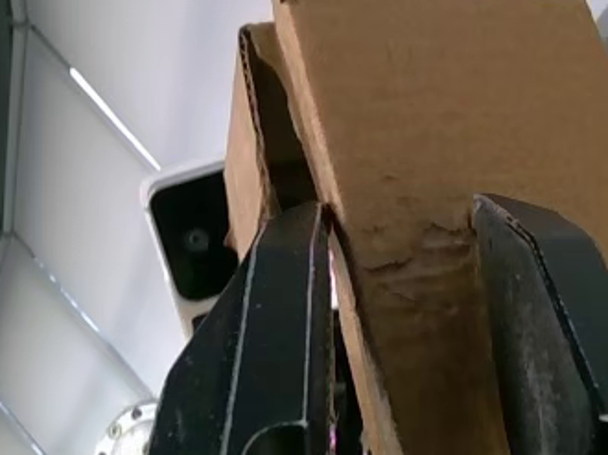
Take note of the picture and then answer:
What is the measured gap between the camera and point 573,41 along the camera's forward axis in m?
0.13

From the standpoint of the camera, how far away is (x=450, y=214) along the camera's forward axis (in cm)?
10.2

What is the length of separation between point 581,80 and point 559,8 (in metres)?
0.01

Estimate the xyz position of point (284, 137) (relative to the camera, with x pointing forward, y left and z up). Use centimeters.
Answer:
(11.4, 0.3, 1.4)

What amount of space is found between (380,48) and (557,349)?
60mm

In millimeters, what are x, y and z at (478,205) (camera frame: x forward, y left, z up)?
(99, -24, 3)

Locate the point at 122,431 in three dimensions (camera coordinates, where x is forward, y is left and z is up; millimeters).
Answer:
(307, 74, -84)

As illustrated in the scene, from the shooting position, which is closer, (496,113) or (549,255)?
(549,255)

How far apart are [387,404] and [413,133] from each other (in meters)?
0.04

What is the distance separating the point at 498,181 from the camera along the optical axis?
110 millimetres

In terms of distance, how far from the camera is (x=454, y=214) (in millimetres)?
103

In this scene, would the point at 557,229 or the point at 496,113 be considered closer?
the point at 557,229

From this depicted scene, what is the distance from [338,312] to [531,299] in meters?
0.04

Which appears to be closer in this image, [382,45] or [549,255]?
[549,255]

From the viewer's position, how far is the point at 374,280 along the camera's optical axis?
9.5cm

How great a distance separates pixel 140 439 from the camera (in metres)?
0.30

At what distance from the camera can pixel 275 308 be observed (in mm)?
71

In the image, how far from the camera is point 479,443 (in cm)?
9.2

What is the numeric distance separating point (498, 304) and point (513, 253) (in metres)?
0.01

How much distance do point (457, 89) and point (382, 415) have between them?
0.170ft

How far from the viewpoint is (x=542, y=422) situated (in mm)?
71
